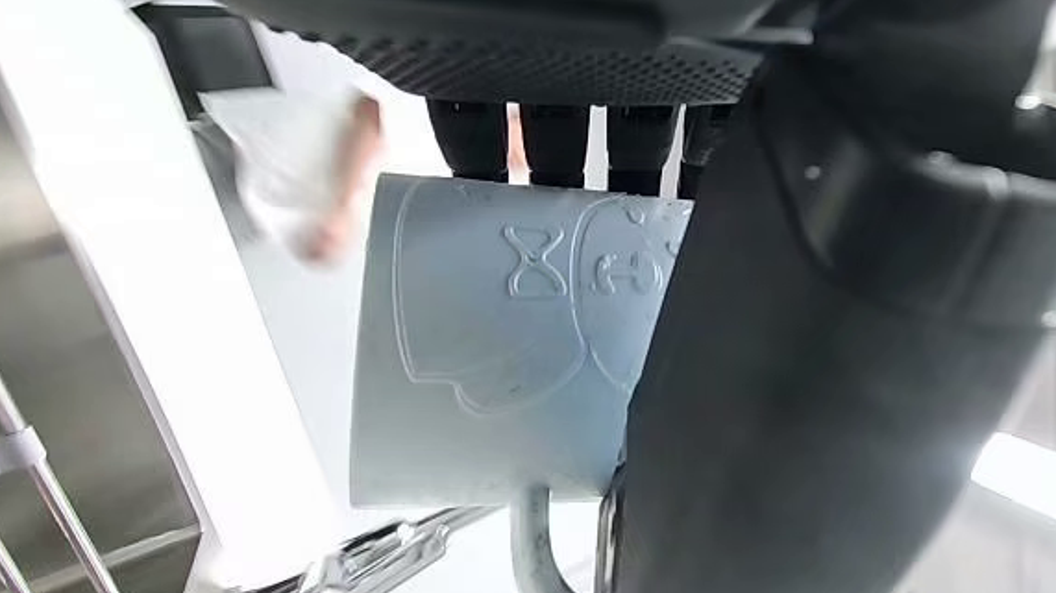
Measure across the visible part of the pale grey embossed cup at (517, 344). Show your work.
True size ≈ 5.8 cm
Edges: (504, 500), (531, 189)
Apparent size = √((531 − 504)² + (500 − 189)²) = 312 px
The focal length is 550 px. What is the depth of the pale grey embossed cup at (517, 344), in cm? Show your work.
Distance from the camera = focal length × true size ÷ apparent size = 550 × 5.8 ÷ 312 = 10.2 cm
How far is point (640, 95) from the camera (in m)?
0.080
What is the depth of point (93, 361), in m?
0.365
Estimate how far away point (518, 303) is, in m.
0.101
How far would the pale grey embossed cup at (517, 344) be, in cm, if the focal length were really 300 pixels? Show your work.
Distance from the camera = focal length × true size ÷ apparent size = 300 × 5.8 ÷ 312 = 5.6 cm
